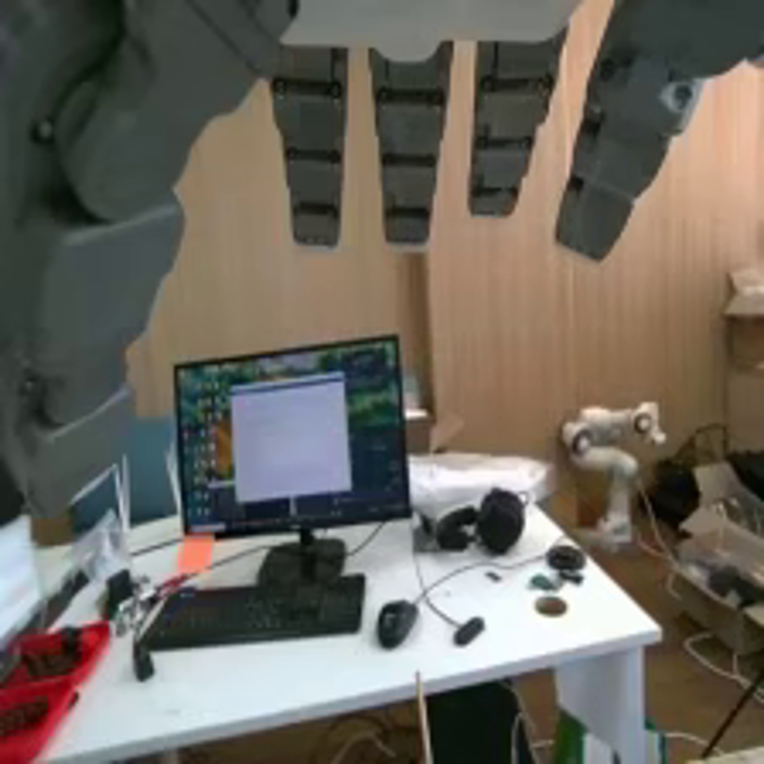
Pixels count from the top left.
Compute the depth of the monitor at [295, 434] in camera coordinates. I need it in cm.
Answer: 108.7
